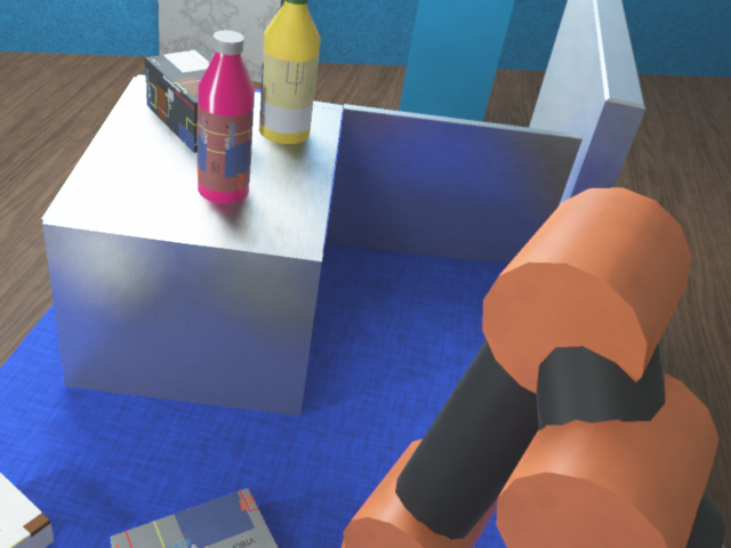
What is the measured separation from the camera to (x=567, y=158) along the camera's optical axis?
114.3cm

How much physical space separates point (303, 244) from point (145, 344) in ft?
0.740

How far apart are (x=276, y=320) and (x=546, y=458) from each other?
0.455 metres

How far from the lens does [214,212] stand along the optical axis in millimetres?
849

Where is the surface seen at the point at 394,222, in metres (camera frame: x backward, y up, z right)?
(-1.211, 0.081, 0.045)

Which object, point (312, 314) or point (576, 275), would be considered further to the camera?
point (312, 314)

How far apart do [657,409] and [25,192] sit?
2283 mm

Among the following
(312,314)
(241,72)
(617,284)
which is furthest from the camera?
(312,314)

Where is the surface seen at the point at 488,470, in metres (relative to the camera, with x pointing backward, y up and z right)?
(-0.616, -0.156, 0.097)

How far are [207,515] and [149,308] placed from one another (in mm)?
231

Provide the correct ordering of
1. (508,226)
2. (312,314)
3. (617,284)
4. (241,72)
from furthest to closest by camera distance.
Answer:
(508,226)
(312,314)
(241,72)
(617,284)

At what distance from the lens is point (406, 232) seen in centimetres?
122.3

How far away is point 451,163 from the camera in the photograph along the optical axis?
1.147 meters

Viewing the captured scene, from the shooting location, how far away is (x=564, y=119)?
142.5cm

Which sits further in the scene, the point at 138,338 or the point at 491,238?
the point at 491,238

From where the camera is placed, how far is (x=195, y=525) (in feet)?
2.546

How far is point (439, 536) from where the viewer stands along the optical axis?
689 mm

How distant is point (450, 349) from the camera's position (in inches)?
42.87

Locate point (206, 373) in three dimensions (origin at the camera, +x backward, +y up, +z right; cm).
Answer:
(-91.7, -11.8, -18.8)

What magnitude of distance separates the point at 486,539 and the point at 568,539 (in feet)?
1.373

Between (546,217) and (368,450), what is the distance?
19.43 inches

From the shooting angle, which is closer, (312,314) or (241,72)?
(241,72)

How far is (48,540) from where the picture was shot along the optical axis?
774 mm
